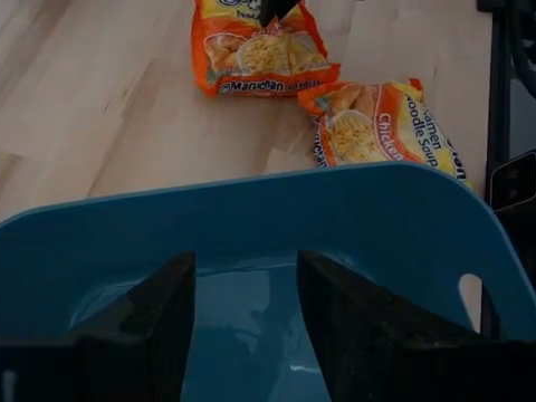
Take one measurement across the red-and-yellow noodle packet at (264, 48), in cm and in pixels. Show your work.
True span ~ 12.3 cm
Edge pixels: (192, 48), (324, 48)
Span in the image = 324 - 192 = 132 px
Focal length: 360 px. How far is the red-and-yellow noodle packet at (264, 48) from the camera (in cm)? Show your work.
Depth = focal length * true span / span in the image = 360 * 12.3 / 132 = 33.5 cm
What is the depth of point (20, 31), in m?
0.38
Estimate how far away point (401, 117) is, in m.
0.30
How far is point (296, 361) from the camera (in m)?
0.27
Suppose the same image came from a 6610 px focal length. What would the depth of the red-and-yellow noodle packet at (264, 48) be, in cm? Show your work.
Depth = focal length * true span / span in the image = 6610 * 12.3 / 132 = 615.9 cm
